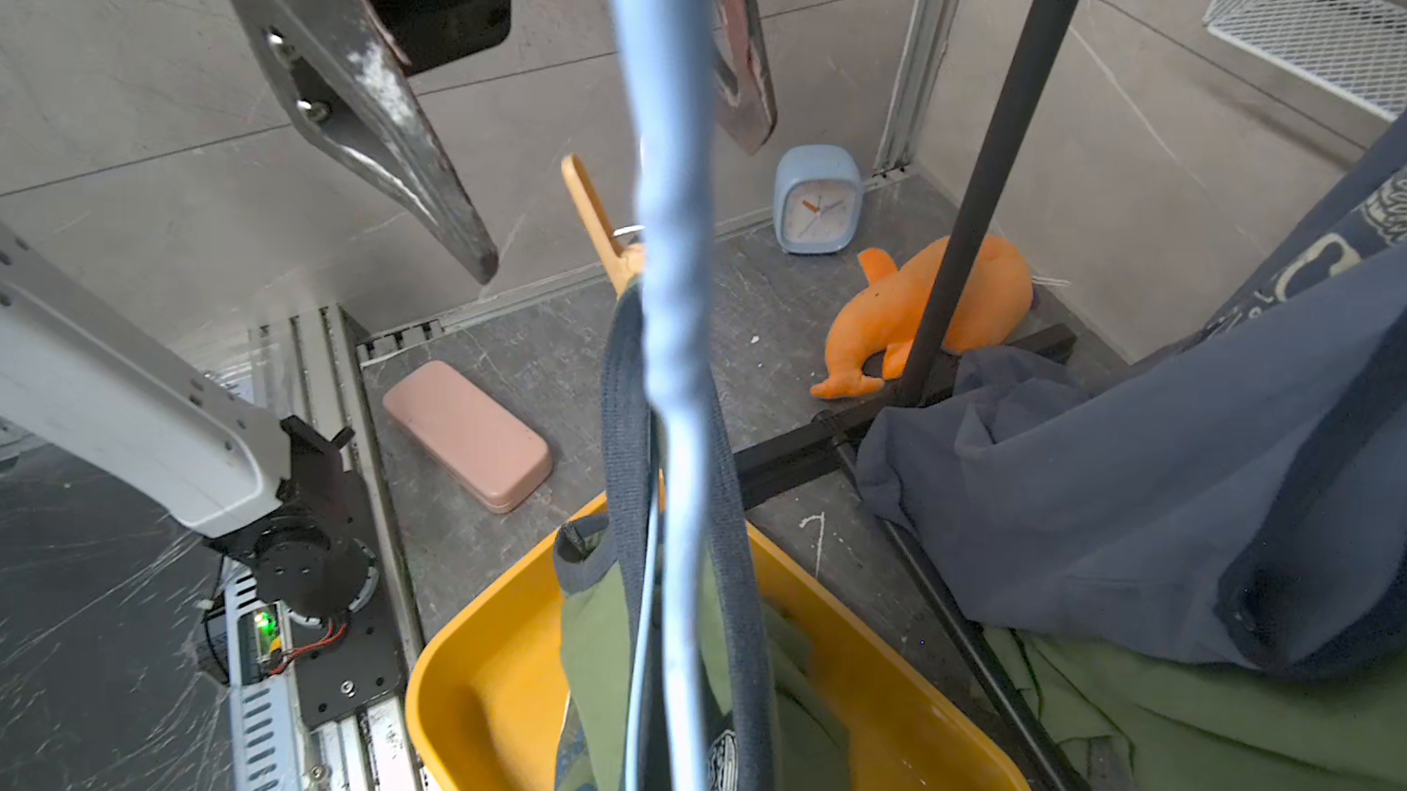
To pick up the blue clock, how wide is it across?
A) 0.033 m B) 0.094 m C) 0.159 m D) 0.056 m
B
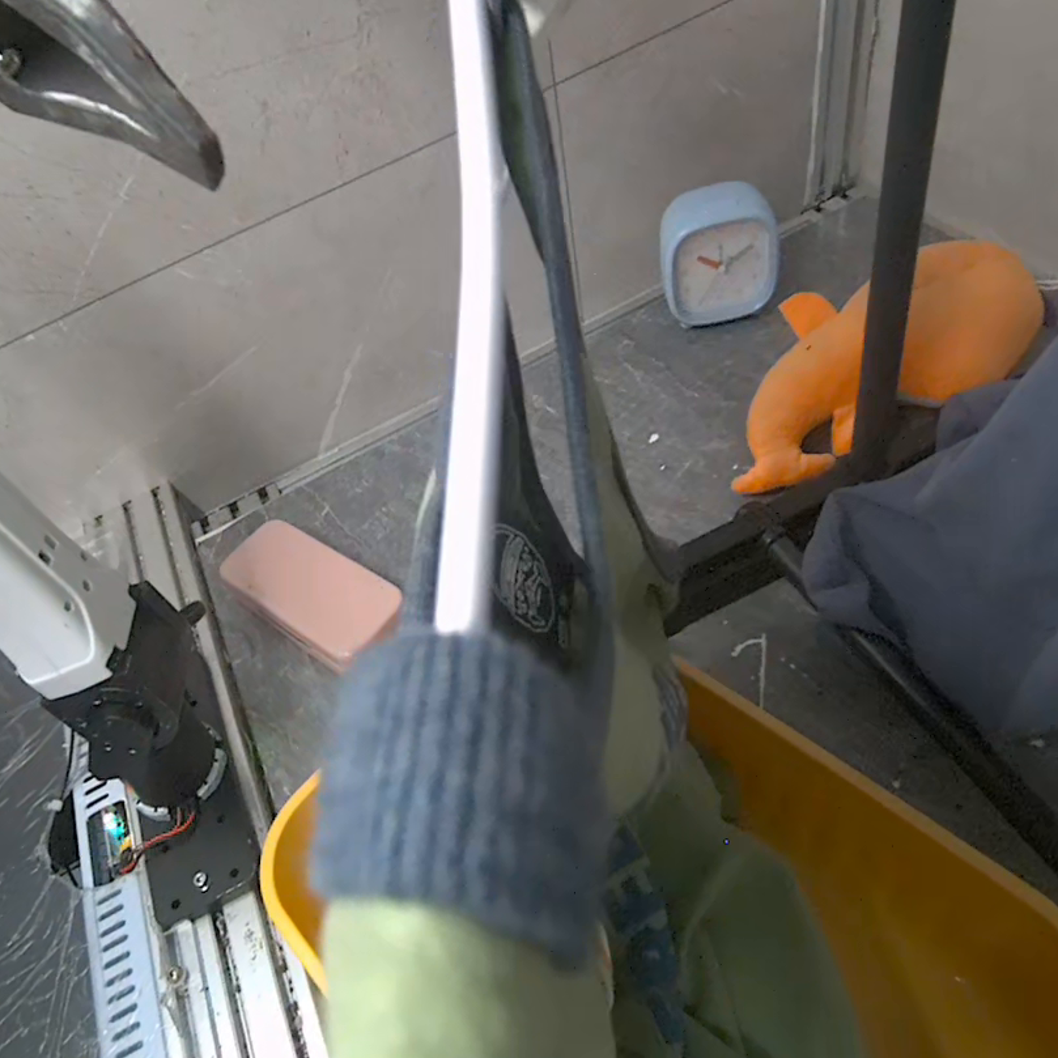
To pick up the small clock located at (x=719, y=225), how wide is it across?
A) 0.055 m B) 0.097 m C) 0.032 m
B
